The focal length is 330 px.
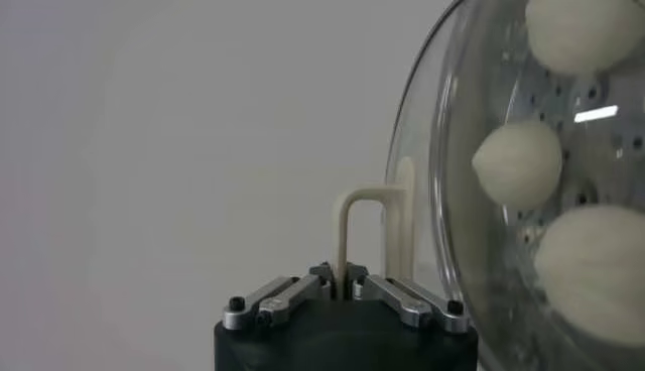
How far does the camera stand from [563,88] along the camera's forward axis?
0.256 meters

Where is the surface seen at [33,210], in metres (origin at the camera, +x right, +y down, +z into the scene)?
(-0.497, 0.040, 0.561)

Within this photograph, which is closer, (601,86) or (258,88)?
(601,86)

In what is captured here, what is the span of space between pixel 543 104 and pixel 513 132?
0.039 meters

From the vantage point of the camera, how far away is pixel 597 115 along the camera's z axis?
0.227m

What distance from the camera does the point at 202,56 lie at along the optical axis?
0.554 metres

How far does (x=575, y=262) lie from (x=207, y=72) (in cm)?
55.3

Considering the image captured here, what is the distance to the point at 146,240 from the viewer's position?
0.553 metres

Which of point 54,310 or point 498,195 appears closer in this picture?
point 498,195

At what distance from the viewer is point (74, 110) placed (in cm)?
55.8

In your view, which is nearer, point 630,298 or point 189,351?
point 630,298

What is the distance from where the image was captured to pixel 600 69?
0.217 meters

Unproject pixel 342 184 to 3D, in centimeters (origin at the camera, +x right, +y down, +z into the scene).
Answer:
(3.0, -0.3, 55.0)

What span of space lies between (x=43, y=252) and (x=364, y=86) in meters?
0.611

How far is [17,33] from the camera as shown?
1.846 feet

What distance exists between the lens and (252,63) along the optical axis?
553 millimetres

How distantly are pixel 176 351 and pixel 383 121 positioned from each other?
0.511 m
